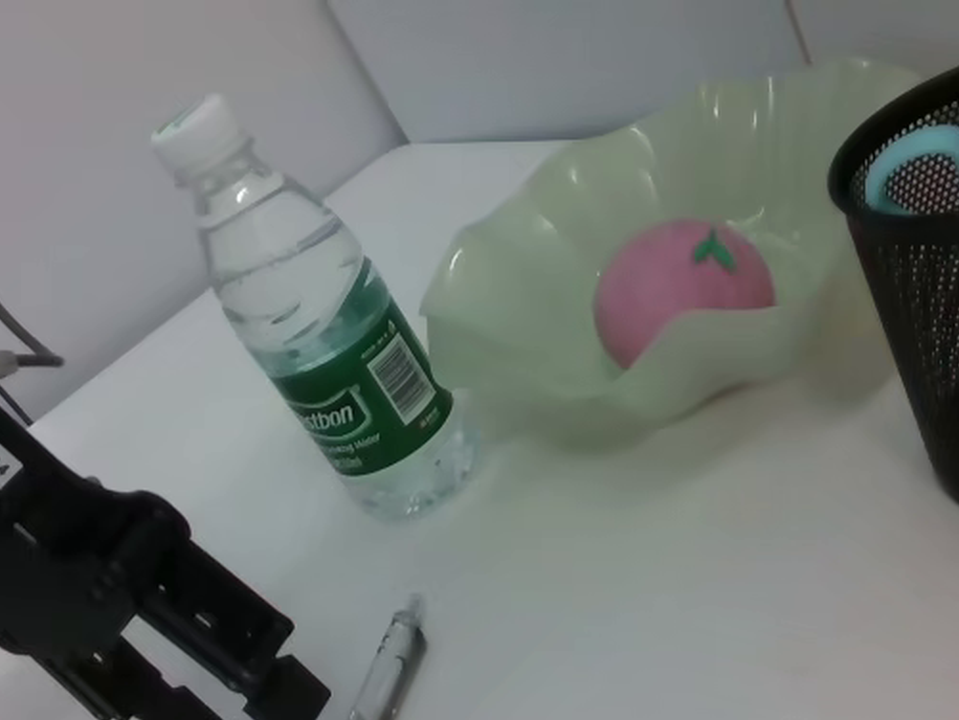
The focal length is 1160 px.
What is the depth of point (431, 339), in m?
0.464
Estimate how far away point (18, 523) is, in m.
0.307
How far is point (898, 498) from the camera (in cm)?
35.5
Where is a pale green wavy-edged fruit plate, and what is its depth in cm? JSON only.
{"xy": [741, 154], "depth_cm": 52.1}
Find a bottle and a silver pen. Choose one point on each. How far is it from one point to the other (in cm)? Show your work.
Bottle: at (307, 305), depth ~ 42.8 cm
Silver pen: at (401, 652), depth ~ 40.4 cm
Offset across the image ~ 12.9 cm
Depth offset = 42.8 - 40.4 = 2.4 cm
Straight-line distance = sqrt(offset across the image**2 + depth offset**2) = sqrt(12.9**2 + 2.4**2) = 13.1 cm
